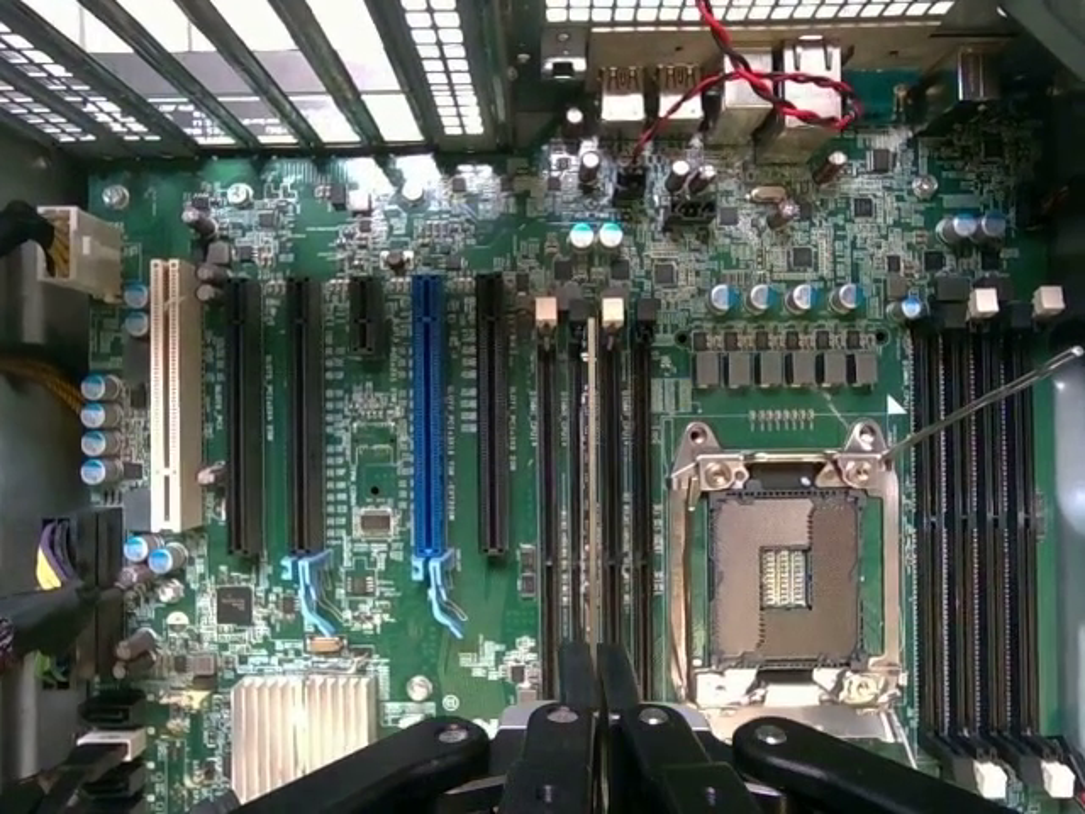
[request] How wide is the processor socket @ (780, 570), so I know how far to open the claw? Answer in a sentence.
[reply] From the image, the width of the processor socket @ (780, 570) is estimated at 48mm.
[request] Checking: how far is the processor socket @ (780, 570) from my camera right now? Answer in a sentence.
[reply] Looking through the camera, the processor socket @ (780, 570) is about 220mm away.
